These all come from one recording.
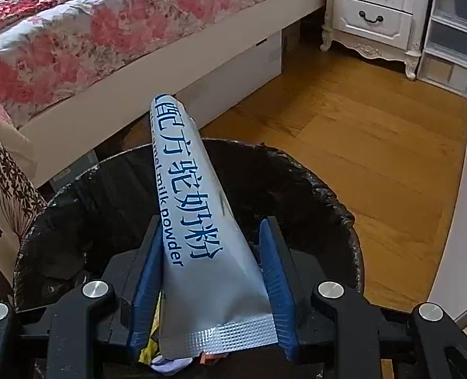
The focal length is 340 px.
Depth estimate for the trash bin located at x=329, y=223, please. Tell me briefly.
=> Close to 273 millimeters.
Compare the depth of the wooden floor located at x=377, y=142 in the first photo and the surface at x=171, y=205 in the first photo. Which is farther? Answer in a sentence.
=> I'd go with the wooden floor located at x=377, y=142 in the first photo.
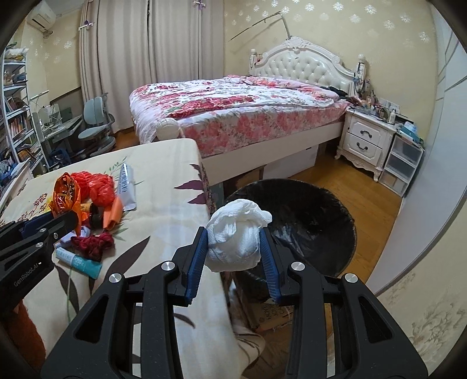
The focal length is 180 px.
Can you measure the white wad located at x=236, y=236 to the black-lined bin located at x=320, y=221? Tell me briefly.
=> It comes to 363 millimeters.
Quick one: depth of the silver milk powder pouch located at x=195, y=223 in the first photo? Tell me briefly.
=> 109 millimeters, roughly.
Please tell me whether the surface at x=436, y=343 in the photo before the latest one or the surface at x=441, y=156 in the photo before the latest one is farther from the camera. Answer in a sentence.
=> The surface at x=441, y=156 in the photo before the latest one is the more distant one.
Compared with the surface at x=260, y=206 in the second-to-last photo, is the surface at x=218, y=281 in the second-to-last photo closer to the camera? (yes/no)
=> Yes
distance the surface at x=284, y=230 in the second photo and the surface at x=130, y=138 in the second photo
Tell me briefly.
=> About 2652 millimeters apart.
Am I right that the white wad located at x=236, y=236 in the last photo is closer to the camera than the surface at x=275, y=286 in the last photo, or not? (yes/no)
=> No
